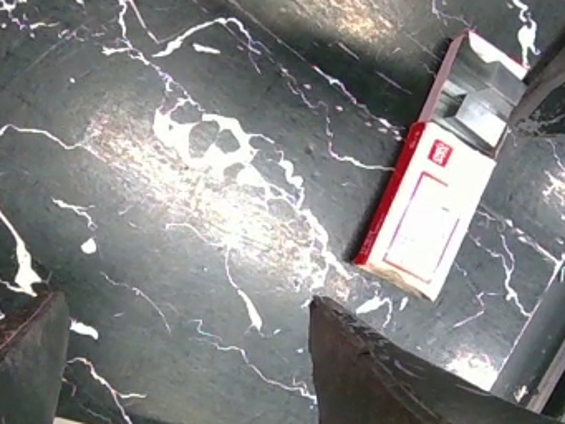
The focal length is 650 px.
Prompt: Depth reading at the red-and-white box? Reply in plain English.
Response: I'd estimate 10.9 in.

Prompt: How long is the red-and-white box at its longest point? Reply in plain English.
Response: Around 4.4 in long.

